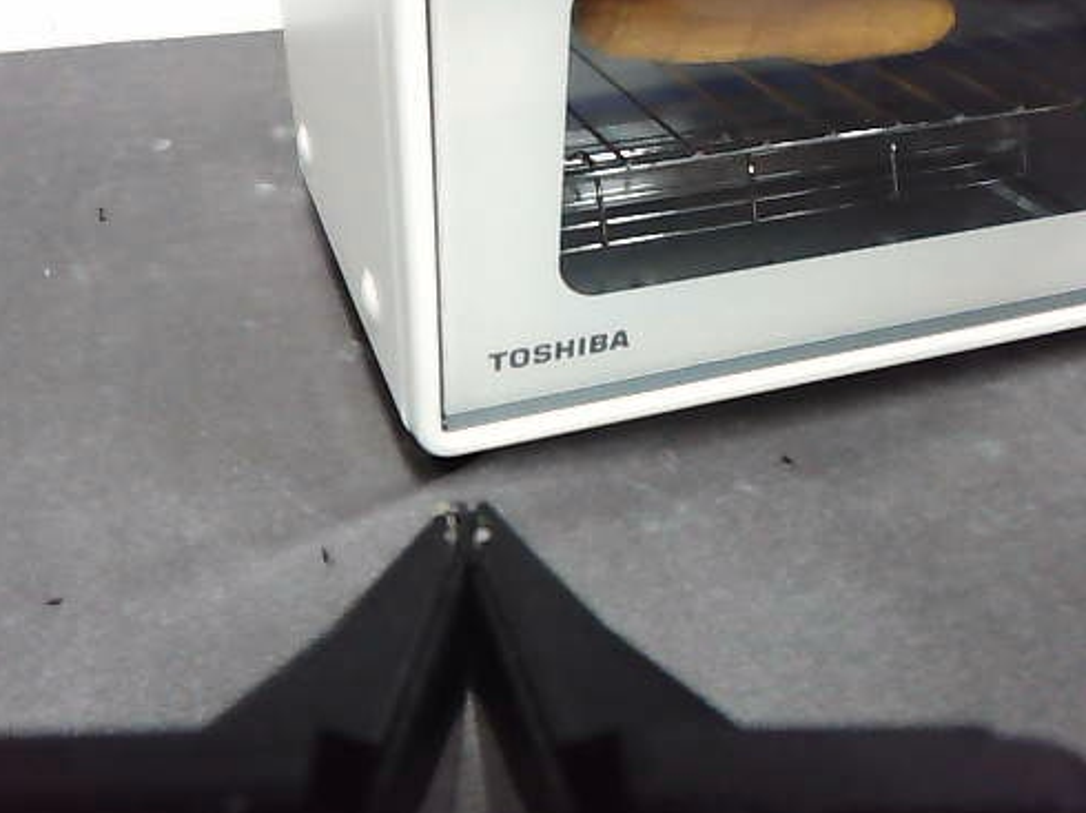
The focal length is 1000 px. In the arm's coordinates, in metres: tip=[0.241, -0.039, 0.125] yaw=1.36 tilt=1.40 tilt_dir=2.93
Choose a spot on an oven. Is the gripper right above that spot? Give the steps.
Oven: at (792, 200)
Spot straight below the gripper: below the picture
Gap right in the picture ≈ 0.129 m
Gap up in the picture ≈ 0.283 m
Picture right, in the arm's axes = (cos(yaw), sin(yaw)) = (cos(1.36), sin(1.36)) = (0.209, 0.978)
Picture up, in the arm's axes = (-sin(yaw), cos(yaw)) = (-0.978, 0.209)
Move = gap right * picture right + gap up * picture up = 0.129 * (0.209, 0.978) + 0.283 * (-0.978, 0.209) = (-0.250, 0.185) m
New position = tip + move = (0.241, -0.039) + (-0.250, 0.185) = (-0.009, 0.146) m
Length of the move = sqrt((-0.250)^2 + 0.185^2) = 0.311 m
Lined up (within 0.02 m)? 0.311 >= 0.02, so no
